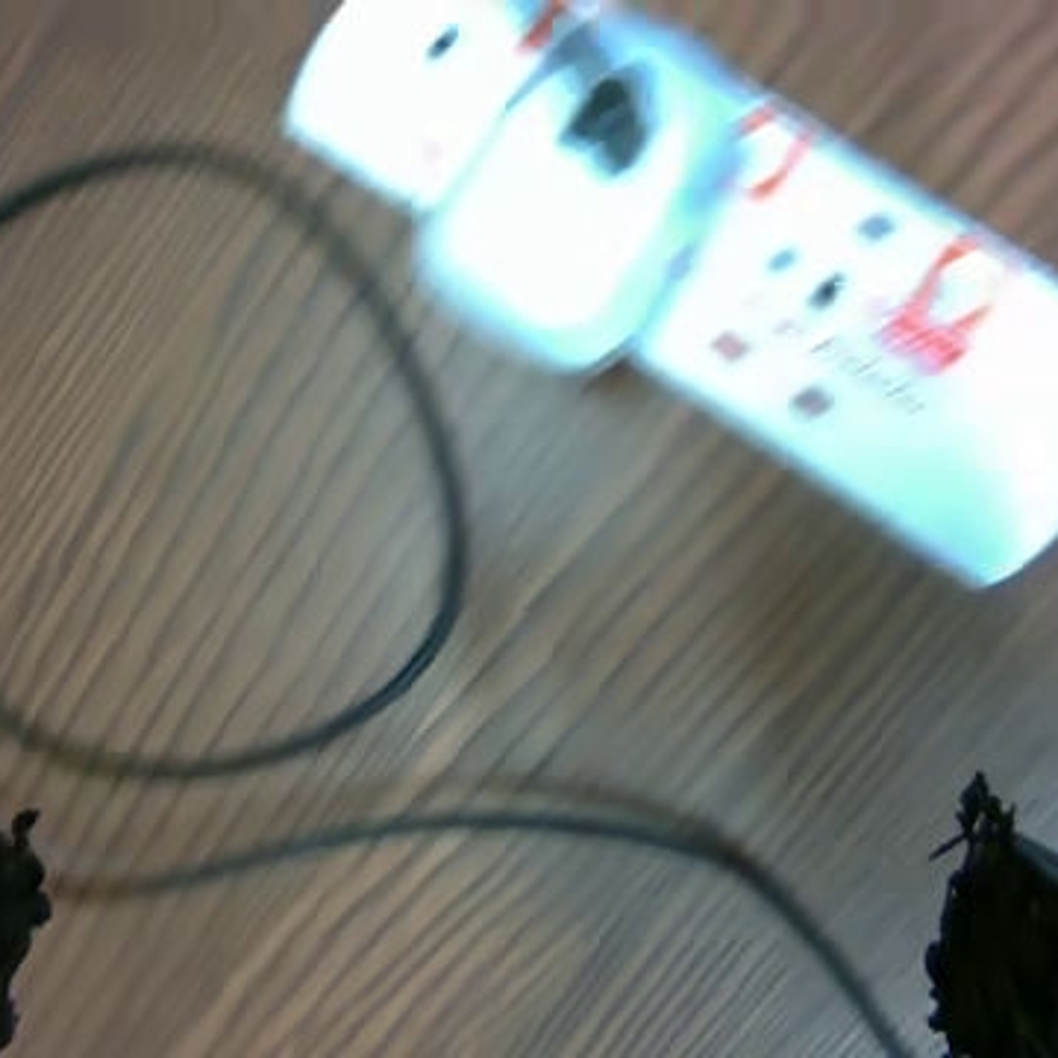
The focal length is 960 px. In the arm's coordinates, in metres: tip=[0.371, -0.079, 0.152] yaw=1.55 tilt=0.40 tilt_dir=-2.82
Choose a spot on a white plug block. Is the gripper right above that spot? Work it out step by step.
White plug block: pixel (559, 204)
Going straight down, the gripper lands at: (586, 626)
Gap right in the image: about -0.005 m
Gap up in the image: about 0.099 m
Image right, in the arm's axes = (cos(yaw), sin(yaw)) = (cos(1.55), sin(1.55)) = (0.021, 1.000)
Image up, in the arm's axes = (-sin(yaw), cos(yaw)) = (-1.000, 0.021)
Move = gap right * image right + gap up * image up = -0.005 * (0.021, 1.000) + 0.099 * (-1.000, 0.021) = (-0.099, -0.003) m
Goal = tip + move = (0.371, -0.079) + (-0.099, -0.003) = (0.272, -0.082) m
Distance to move = sqrt((-0.099)^2 + (-0.003)^2) = 0.099 m
Lined up (within 0.02 m)? 0.099 >= 0.02, so no
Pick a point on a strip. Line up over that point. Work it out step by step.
Strip: pixel (856, 310)
Going straight down, the gripper lands at: (586, 626)
Gap right in the image: about 0.061 m
Gap up in the image: about 0.078 m
Image right, in the arm's axes = (cos(yaw), sin(yaw)) = (cos(1.55), sin(1.55)) = (0.021, 1.000)
Image up, in the arm's axes = (-sin(yaw), cos(yaw)) = (-1.000, 0.021)
Move = gap right * image right + gap up * image up = 0.061 * (0.021, 1.000) + 0.078 * (-1.000, 0.021) = (-0.077, 0.063) m
Goal = tip + move = (0.371, -0.079) + (-0.077, 0.063) = (0.294, -0.016) m
Distance to move = sqrt((-0.077)^2 + 0.063^2) = 0.099 m
Lined up to begin with (within 0.02 m)? 0.099 >= 0.02, so no
